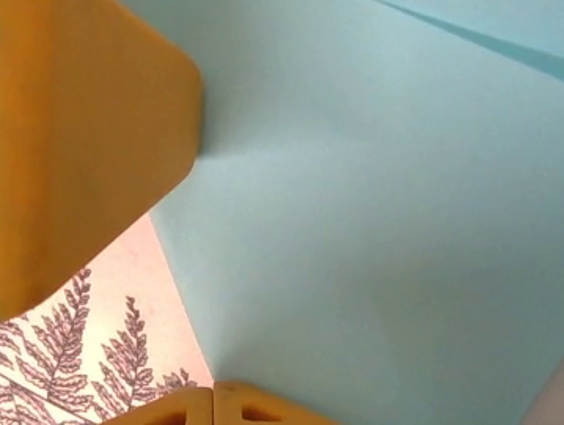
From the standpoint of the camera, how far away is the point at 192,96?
0.08m

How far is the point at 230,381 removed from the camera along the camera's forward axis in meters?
0.09

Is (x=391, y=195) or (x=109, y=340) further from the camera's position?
(x=109, y=340)

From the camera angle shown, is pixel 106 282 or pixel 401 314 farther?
pixel 106 282

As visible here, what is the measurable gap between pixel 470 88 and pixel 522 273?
0.02 metres

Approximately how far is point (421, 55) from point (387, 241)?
2.3 cm

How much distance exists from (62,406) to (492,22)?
0.10 metres

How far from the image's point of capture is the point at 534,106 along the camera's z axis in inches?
2.67

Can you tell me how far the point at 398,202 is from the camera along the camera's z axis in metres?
0.08

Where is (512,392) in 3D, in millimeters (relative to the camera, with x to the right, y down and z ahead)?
(26, 21, 76)

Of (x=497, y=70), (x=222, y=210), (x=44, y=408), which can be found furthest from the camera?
(x=44, y=408)

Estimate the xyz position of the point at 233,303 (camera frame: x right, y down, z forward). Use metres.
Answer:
(-0.007, 0.013, 0.092)

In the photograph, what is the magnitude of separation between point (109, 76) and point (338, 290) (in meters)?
0.04

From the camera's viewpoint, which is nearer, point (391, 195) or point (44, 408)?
point (391, 195)

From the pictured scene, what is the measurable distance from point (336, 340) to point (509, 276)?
0.02 metres

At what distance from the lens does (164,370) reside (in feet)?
0.33

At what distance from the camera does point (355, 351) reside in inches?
3.31

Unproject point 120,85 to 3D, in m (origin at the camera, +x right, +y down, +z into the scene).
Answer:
(-0.017, -0.013, 0.063)

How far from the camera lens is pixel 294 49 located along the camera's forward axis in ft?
0.26

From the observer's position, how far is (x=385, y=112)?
0.07m

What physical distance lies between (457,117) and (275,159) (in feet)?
0.08

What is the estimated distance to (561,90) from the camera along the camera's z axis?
0.218 feet

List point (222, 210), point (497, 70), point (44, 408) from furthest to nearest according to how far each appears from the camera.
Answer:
point (44, 408) → point (222, 210) → point (497, 70)
